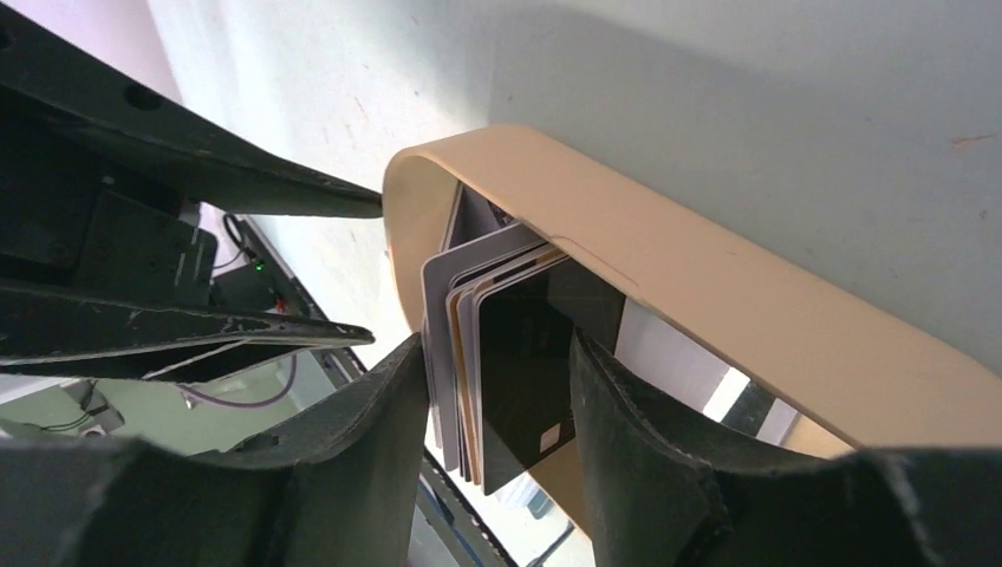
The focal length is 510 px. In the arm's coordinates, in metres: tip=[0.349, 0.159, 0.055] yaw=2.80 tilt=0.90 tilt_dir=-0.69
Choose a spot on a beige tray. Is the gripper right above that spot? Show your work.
Beige tray: at (892, 389)
Going straight down, the gripper lands at: (499, 341)
Offset right in the image ≈ 0.083 m
Offset up in the image ≈ 0.037 m, after correcting for the viewing angle (in raw pixels, the point is below the landing spot)
Image right, in the arm's axes = (cos(yaw), sin(yaw)) = (cos(2.80), sin(2.80)) = (-0.942, 0.335)
Image up, in the arm's axes = (-sin(yaw), cos(yaw)) = (-0.335, -0.942)
Move = offset right × image right + offset up × image up = 0.083 × (-0.942, 0.335) + 0.037 × (-0.335, -0.942) = (-0.091, -0.007) m
Target = tip + move = (0.349, 0.159) + (-0.091, -0.007) = (0.258, 0.152) m
Distance to move = √((-0.091)² + (-0.007)²) = 0.091 m
Lined up (within 0.02 m)? 0.091 ≥ 0.02, so no
